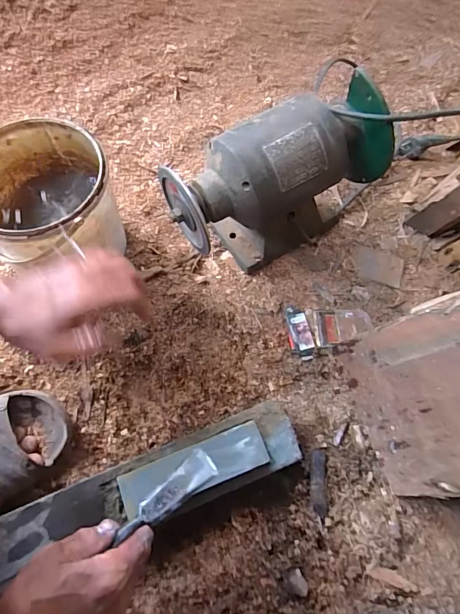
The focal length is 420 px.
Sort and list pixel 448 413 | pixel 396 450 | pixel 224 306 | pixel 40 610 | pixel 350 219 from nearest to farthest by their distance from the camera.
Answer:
pixel 40 610
pixel 448 413
pixel 396 450
pixel 224 306
pixel 350 219

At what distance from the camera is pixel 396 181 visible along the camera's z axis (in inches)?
27.45

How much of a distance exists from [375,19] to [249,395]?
79.3 centimetres

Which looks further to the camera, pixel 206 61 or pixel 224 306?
pixel 206 61

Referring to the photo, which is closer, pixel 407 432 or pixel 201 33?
pixel 407 432

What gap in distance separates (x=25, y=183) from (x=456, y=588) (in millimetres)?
739

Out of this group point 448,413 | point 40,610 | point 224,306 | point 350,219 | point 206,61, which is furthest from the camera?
point 206,61

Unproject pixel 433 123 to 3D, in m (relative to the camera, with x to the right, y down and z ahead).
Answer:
(0.356, -0.325, 0.734)

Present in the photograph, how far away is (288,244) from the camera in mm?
630

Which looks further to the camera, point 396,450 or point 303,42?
point 303,42

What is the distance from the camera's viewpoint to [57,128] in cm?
50.9

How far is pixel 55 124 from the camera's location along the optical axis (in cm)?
50.2

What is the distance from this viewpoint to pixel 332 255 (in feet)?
2.085

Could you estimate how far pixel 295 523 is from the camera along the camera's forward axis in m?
0.529

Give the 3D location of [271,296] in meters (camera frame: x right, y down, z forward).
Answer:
(0.059, -0.018, 0.607)

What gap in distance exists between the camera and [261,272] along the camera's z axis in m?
0.624

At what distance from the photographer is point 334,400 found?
57.7cm

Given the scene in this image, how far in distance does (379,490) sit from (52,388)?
0.436m

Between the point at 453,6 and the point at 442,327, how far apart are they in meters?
0.781

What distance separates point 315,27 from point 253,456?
81.9cm

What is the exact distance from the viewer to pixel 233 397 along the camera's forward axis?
57.4 cm

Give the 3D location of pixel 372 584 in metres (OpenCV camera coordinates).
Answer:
(0.157, 0.307, 0.510)

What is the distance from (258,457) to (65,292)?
295 mm
